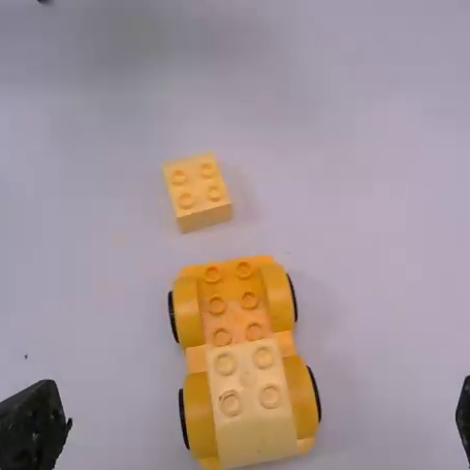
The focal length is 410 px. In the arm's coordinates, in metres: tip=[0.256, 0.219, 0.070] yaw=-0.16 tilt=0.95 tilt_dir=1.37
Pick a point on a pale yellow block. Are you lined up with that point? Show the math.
Pale yellow block: pixel (252, 404)
Where the gripper would land if lowered straight down: (251, 428)
Error right in the picture: about 0.000 m
Error up in the picture: about 0.008 m
Picture right, in the arm's axes = (cos(yaw), sin(yaw)) = (cos(-0.16), sin(-0.16)) = (0.987, -0.159)
Picture up, in the arm's axes = (-sin(yaw), cos(yaw)) = (0.159, 0.987)
Move = error right * picture right + error up * picture up = 0.000 * (0.987, -0.159) + 0.008 * (0.159, 0.987) = (0.001, 0.008) m
Goal = tip + move = (0.256, 0.219) + (0.001, 0.008) = (0.257, 0.227) m
Length of the move = sqrt(0.001^2 + 0.008^2) = 0.008 m
Lined up (within 0.02 m)? 0.008 < 0.02, so yes
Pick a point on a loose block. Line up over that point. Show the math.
Loose block: pixel (197, 192)
Where the gripper would land if lowered straight down: (251, 428)
Error right in the picture: about -0.031 m
Error up in the picture: about 0.122 m
Picture right, in the arm's axes = (cos(yaw), sin(yaw)) = (cos(-0.16), sin(-0.16)) = (0.987, -0.159)
Picture up, in the arm's axes = (-sin(yaw), cos(yaw)) = (0.159, 0.987)
Move = error right * picture right + error up * picture up = -0.031 * (0.987, -0.159) + 0.122 * (0.159, 0.987) = (-0.011, 0.125) m
Goal = tip + move = (0.256, 0.219) + (-0.011, 0.125) = (0.245, 0.344) m
Length of the move = sqrt((-0.011)^2 + 0.125^2) = 0.125 m
Lined up before moving (within 0.02 m)? 0.125 >= 0.02, so no
